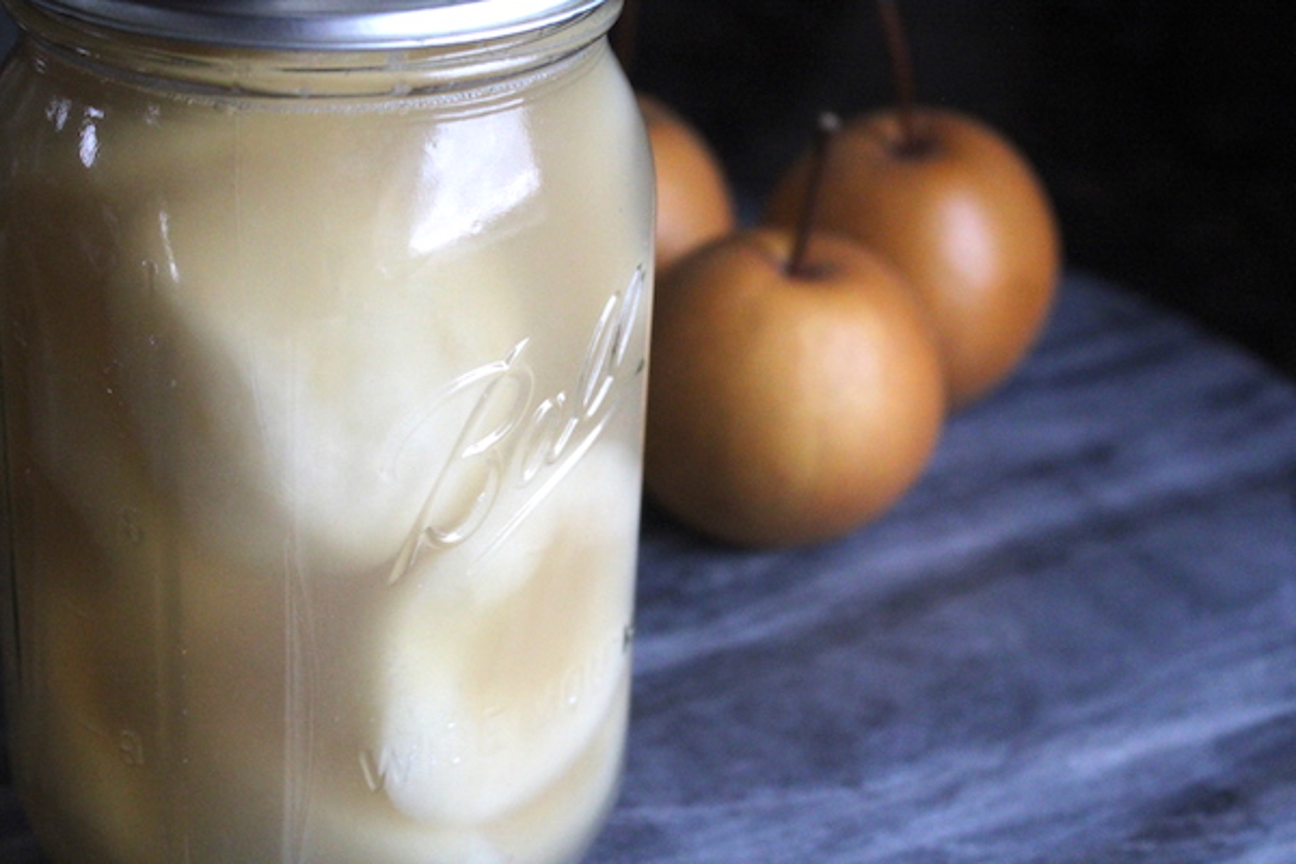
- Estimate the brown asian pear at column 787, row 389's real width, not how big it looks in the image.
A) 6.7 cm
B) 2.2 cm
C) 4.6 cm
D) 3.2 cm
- A
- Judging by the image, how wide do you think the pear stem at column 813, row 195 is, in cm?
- 0.3 cm
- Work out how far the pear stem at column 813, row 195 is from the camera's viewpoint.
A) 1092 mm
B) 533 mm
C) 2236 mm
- B
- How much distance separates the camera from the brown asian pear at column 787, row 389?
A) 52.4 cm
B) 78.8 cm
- A
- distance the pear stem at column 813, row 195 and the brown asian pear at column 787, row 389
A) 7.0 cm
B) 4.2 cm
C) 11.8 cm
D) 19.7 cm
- B
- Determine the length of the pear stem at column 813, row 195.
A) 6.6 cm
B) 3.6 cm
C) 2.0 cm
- B
